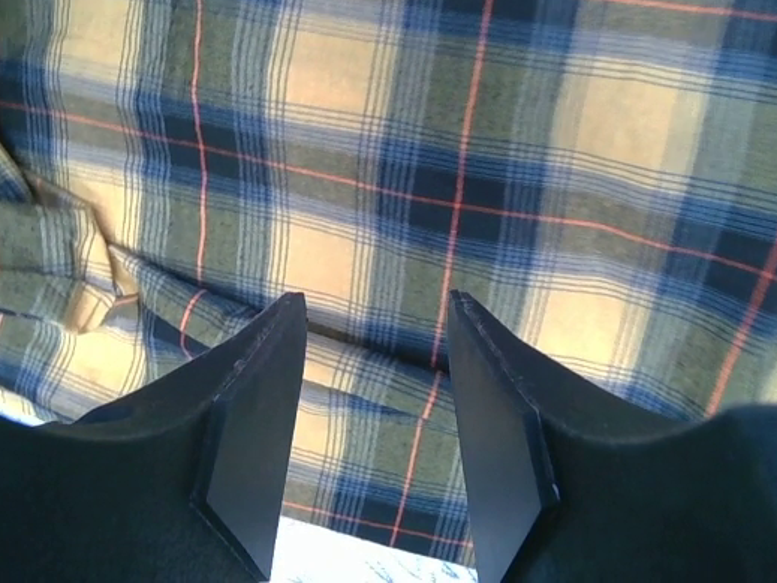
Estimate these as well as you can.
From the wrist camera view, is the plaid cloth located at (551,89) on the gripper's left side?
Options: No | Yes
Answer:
No
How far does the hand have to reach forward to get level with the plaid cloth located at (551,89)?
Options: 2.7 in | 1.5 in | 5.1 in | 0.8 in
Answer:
5.1 in
